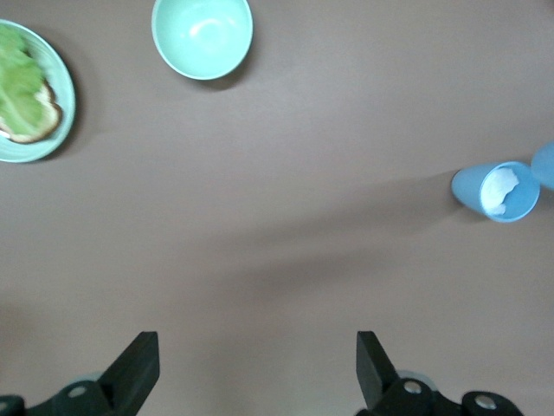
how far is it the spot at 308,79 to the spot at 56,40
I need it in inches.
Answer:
15.2
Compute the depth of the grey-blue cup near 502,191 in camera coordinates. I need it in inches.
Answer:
18.3
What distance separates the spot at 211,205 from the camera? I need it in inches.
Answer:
21.5
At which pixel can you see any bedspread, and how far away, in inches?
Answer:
bedspread not visible
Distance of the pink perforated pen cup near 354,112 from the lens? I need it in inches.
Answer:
pink perforated pen cup not found
